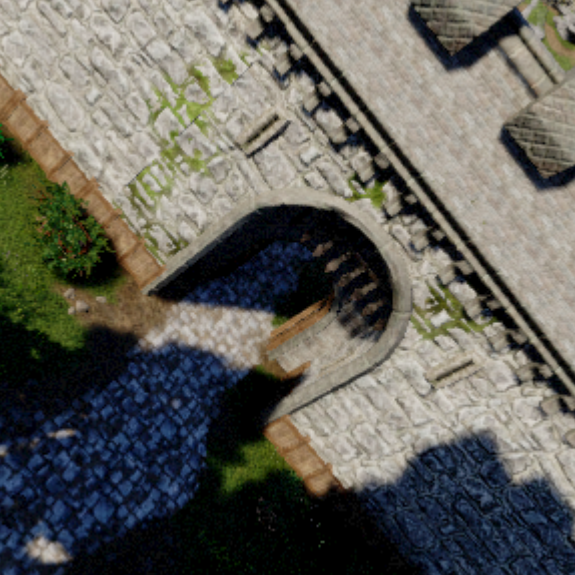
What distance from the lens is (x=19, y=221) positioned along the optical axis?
52.5ft

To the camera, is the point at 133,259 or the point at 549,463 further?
the point at 133,259

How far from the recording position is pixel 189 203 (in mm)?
16404

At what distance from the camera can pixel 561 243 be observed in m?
13.2

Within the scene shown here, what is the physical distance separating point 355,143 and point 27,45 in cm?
897

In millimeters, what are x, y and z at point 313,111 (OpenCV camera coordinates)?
(589, -4027, 14201)

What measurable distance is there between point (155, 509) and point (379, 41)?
37.4ft

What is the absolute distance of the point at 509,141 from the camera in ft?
41.4

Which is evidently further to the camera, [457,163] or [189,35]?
[189,35]

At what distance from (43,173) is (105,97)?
3.05 meters

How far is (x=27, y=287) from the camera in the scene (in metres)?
15.3

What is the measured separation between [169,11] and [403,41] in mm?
5592

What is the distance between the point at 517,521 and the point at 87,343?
39.3 ft

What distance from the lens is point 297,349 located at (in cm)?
2043

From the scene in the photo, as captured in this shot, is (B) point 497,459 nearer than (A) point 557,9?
Yes

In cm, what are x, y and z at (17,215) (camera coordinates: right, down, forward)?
(-685, -189, 1604)

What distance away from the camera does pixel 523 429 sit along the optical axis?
16.0m

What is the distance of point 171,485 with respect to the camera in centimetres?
1565

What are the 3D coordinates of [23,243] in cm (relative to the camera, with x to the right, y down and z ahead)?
(-656, -116, 1577)

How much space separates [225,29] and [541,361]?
10410 millimetres

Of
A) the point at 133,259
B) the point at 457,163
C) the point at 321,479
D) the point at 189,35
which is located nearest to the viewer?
the point at 457,163

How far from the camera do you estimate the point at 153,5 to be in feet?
47.2

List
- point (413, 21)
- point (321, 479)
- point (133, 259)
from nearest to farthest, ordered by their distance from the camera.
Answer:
point (413, 21), point (133, 259), point (321, 479)
